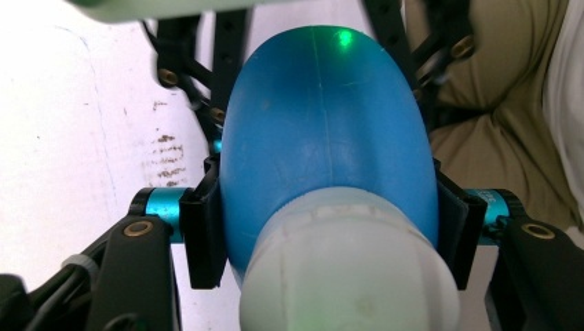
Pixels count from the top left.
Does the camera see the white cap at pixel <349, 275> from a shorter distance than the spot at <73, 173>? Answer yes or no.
yes
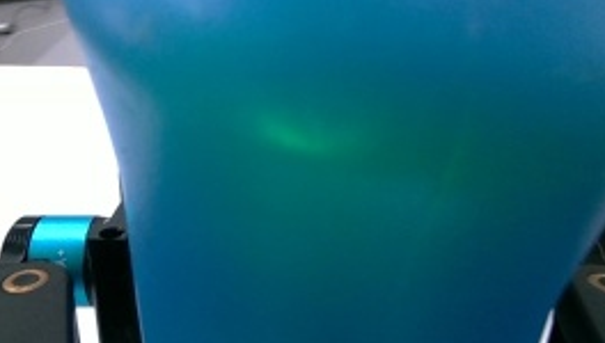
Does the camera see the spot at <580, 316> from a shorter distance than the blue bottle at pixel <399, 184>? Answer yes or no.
no
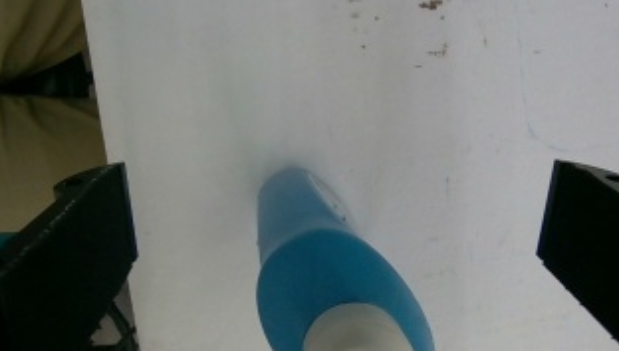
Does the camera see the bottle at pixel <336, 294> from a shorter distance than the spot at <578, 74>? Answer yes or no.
yes
